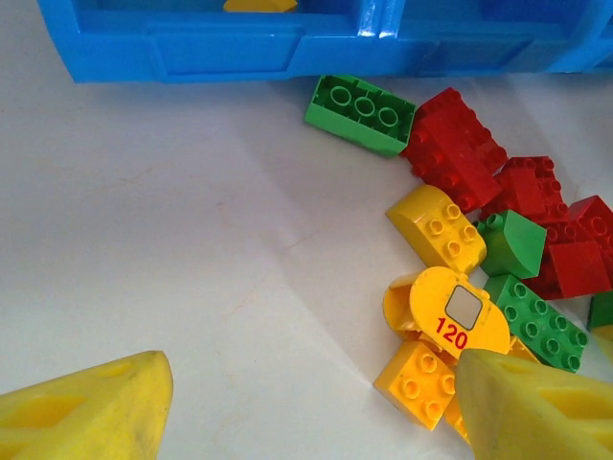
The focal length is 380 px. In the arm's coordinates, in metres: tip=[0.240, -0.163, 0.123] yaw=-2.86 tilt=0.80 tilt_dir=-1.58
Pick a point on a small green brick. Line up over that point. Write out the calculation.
Small green brick: at (513, 239)
Going straight down, the gripper lands at: (252, 360)
Offset right in the image ≈ 0.144 m
Offset up in the image ≈ 0.066 m
Image right, in the arm's axes = (cos(yaw), sin(yaw)) = (cos(-2.86), sin(-2.86)) = (-0.961, -0.278)
Image up, in the arm's axes = (-sin(yaw), cos(yaw)) = (0.278, -0.961)
Move = offset right × image right + offset up × image up = 0.144 × (-0.961, -0.278) + 0.066 × (0.278, -0.961) = (-0.120, -0.103) m
Goal = tip + move = (0.240, -0.163) + (-0.120, -0.103) = (0.120, -0.266) m
Length of the move = √((-0.120)² + (-0.103)²) = 0.158 m
Already lined up (within 0.02 m)? 0.158 ≥ 0.02, so no
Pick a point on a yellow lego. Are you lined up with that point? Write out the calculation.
Yellow lego: at (428, 219)
Going straight down, the gripper lands at: (252, 360)
Offset right in the image ≈ 0.096 m
Offset up in the image ≈ 0.077 m
Image right, in the arm's axes = (cos(yaw), sin(yaw)) = (cos(-2.86), sin(-2.86)) = (-0.961, -0.278)
Image up, in the arm's axes = (-sin(yaw), cos(yaw)) = (0.278, -0.961)
Move = offset right × image right + offset up × image up = 0.096 × (-0.961, -0.278) + 0.077 × (0.278, -0.961) = (-0.071, -0.101) m
Goal = tip + move = (0.240, -0.163) + (-0.071, -0.101) = (0.169, -0.264) m
Length of the move = √((-0.071)² + (-0.101)²) = 0.123 m
Lined up (within 0.02 m)? 0.123 ≥ 0.02, so no
